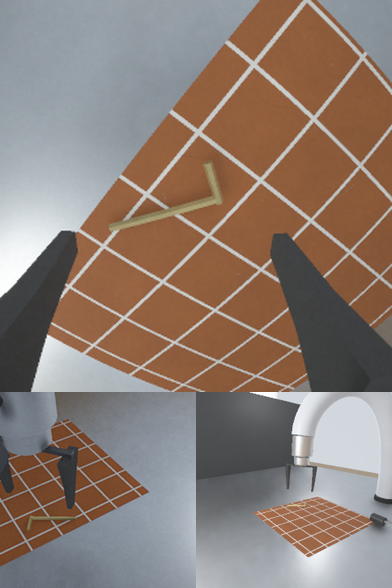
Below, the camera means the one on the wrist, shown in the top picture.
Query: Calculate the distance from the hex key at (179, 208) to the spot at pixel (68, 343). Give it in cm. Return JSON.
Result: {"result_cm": 16.4}
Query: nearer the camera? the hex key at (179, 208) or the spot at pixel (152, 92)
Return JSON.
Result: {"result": "spot at pixel (152, 92)"}
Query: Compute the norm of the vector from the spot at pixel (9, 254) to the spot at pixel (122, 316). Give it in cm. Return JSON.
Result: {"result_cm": 9.5}
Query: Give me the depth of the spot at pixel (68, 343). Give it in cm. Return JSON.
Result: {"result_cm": 25.9}
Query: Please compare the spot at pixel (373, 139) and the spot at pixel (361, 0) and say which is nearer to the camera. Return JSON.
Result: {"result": "spot at pixel (361, 0)"}
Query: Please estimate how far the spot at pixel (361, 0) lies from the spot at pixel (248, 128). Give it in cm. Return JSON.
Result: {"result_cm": 10.2}
